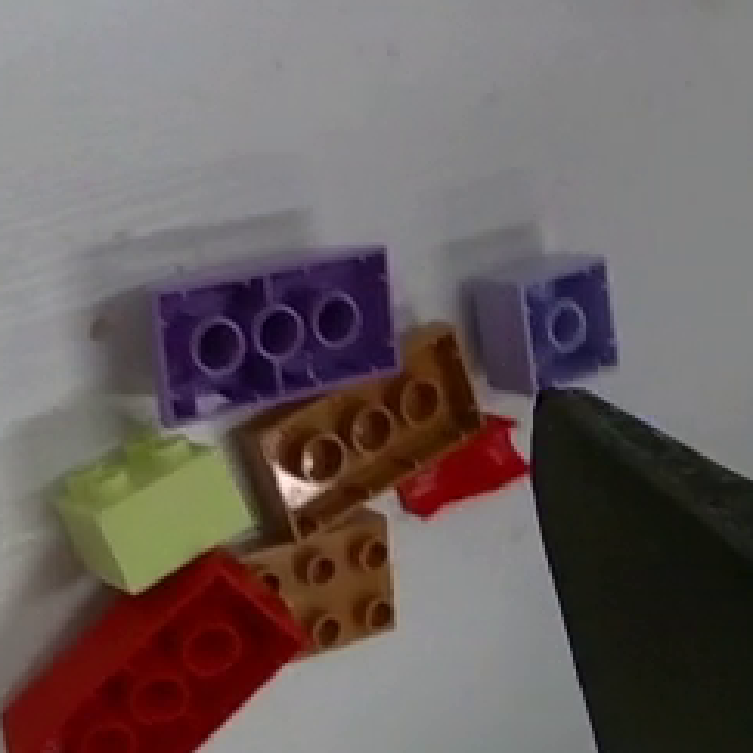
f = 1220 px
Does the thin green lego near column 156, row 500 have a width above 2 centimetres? yes
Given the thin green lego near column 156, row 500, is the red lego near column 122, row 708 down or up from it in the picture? down
